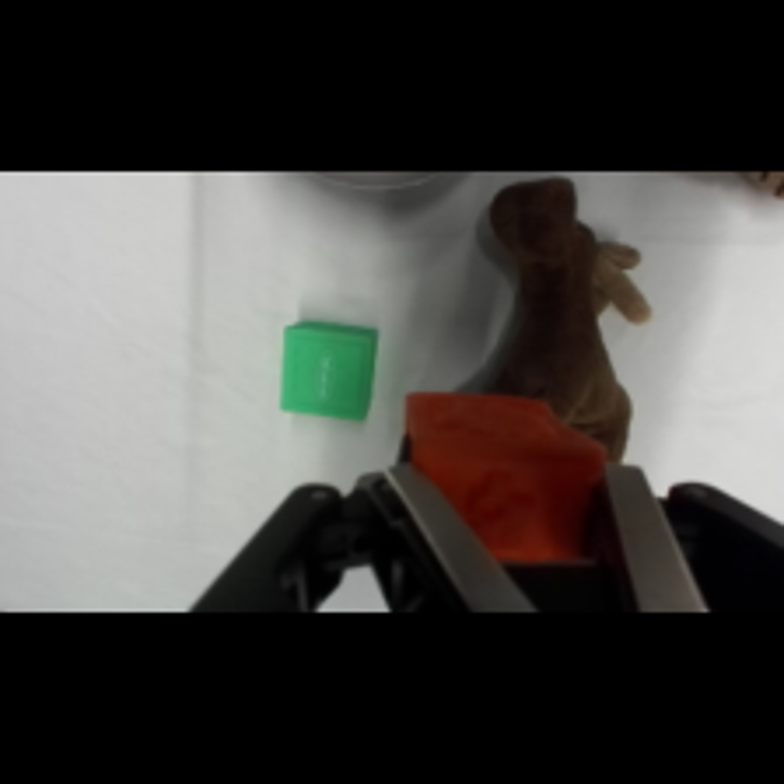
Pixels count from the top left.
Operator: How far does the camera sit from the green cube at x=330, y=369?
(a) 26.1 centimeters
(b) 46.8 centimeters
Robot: a
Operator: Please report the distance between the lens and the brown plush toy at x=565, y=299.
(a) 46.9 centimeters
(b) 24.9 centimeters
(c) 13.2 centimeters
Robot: b
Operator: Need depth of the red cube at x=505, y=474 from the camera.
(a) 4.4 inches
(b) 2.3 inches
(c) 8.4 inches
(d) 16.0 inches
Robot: a
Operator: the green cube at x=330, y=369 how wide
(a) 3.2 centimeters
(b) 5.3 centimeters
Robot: b
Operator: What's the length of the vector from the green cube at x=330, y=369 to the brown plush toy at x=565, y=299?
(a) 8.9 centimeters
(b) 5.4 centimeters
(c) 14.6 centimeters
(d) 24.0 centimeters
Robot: c
